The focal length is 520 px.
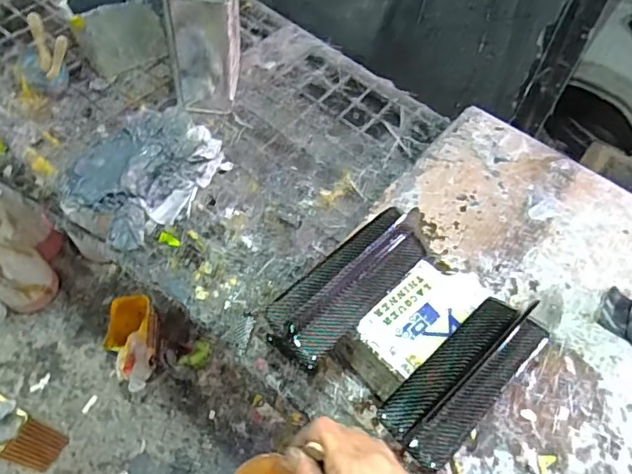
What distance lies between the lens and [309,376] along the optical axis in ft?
2.417

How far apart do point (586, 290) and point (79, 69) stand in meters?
0.988

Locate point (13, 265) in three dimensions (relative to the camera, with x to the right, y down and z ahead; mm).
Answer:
(-797, 76, 1382)

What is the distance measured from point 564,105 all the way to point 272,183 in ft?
4.213

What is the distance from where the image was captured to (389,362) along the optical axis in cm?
65.3

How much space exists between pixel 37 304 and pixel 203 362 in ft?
1.704

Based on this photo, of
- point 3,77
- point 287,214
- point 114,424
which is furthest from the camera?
point 114,424

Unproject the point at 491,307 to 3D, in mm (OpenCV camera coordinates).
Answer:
(236, 95, 708)

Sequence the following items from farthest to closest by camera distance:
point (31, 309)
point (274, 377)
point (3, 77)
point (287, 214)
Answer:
point (31, 309), point (3, 77), point (287, 214), point (274, 377)

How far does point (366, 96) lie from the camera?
3.445 feet

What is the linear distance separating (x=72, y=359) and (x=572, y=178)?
4.350ft

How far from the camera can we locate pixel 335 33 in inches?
69.72

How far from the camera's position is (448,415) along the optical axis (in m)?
0.611

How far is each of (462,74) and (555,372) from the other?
107.9cm

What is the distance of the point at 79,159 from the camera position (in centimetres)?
90.4

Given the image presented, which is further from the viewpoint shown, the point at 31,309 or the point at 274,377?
the point at 31,309

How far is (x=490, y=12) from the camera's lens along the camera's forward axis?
1.493 meters

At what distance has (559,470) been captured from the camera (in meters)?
0.694

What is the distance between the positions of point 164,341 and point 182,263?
0.720 m

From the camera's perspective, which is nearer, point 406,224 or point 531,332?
point 531,332

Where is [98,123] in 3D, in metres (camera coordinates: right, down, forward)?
(-0.415, -0.217, 1.001)

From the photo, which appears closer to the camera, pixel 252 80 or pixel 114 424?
pixel 252 80

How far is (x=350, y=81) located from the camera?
107.0cm
